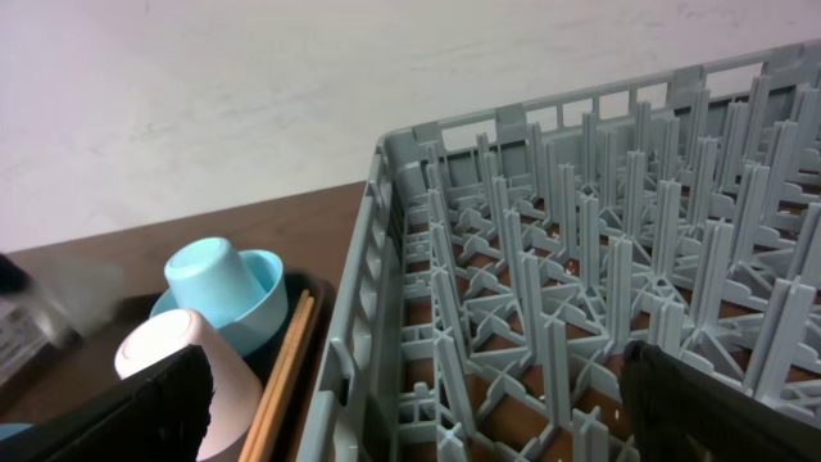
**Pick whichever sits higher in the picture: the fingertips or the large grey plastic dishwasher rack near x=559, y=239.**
The large grey plastic dishwasher rack near x=559, y=239.

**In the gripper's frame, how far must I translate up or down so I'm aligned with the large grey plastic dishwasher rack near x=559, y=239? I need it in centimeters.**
9.6 centimeters down.

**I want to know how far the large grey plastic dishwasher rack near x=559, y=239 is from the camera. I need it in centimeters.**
38.3 centimeters.

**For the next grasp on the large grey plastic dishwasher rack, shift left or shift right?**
Right.

